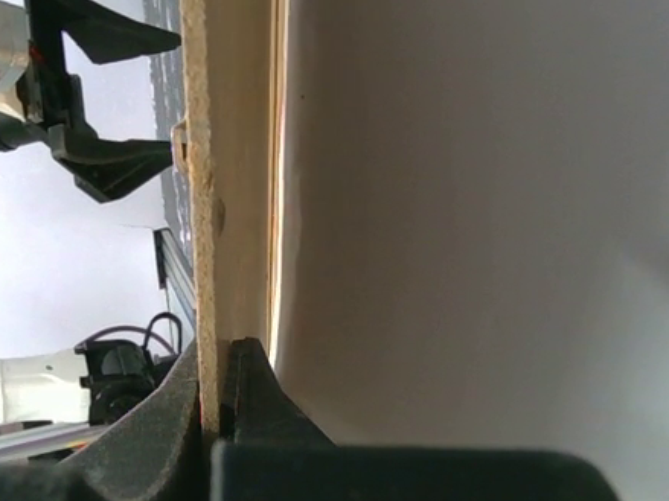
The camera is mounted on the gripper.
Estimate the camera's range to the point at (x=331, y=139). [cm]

Around 34.1 centimeters.

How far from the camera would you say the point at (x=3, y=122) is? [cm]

43.9 centimeters from the camera.

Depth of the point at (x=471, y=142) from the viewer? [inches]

9.4 inches from the camera.

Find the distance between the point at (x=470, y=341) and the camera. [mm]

It's roughly 261 millimeters from the lens.

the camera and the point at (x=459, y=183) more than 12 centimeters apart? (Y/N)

Y

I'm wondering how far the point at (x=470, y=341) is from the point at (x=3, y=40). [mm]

Around 310 millimeters, point to point.

